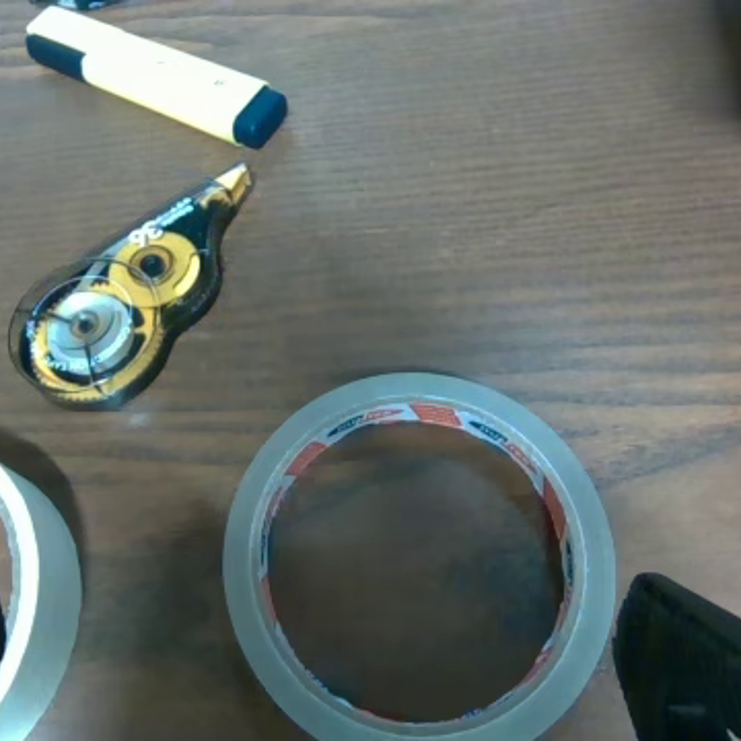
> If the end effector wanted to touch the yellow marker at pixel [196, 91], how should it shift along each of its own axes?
3.9 centimeters to the left, then 5.7 centimeters up, then 19.2 centimeters forward
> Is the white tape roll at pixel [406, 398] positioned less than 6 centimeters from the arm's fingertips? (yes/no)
no
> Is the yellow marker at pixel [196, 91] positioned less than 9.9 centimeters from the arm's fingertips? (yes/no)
no
